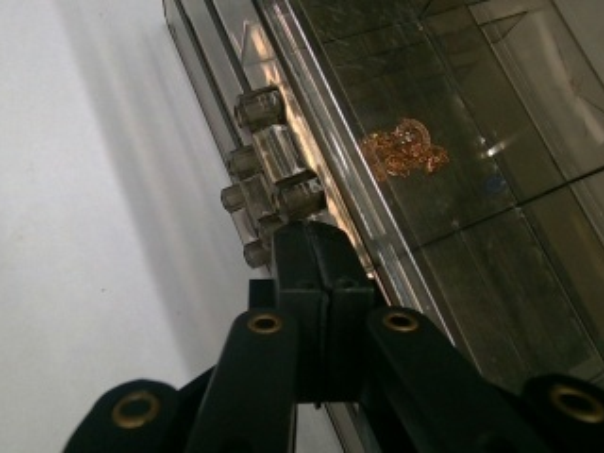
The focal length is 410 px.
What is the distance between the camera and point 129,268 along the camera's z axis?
17.0 cm

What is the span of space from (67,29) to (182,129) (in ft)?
0.250

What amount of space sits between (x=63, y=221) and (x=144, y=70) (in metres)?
0.082

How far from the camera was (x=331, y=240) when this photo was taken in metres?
0.095

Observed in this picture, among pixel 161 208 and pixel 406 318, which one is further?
pixel 161 208

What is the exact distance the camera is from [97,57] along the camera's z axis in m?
0.190

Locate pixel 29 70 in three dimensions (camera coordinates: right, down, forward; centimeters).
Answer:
(-12.7, -7.3, 18.1)

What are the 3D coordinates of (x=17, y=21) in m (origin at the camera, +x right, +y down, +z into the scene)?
(-0.136, -0.098, 0.185)

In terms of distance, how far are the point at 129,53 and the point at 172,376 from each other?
152 millimetres

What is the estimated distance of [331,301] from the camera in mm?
77

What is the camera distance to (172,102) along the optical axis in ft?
0.632

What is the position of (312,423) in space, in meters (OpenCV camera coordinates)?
(0.004, 0.082, 0.171)

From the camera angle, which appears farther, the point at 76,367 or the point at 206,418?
the point at 76,367

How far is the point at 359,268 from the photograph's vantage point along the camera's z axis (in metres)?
0.084

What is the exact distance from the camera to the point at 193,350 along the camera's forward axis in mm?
168

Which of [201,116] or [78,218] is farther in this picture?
[201,116]

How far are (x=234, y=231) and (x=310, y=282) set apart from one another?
0.109 metres

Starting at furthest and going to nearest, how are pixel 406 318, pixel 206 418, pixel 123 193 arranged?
1. pixel 123 193
2. pixel 406 318
3. pixel 206 418

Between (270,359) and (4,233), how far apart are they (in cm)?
15.7

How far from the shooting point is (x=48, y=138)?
175 mm

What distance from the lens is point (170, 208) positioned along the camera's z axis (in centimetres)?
18.0

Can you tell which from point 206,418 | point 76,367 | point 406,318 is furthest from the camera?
point 76,367
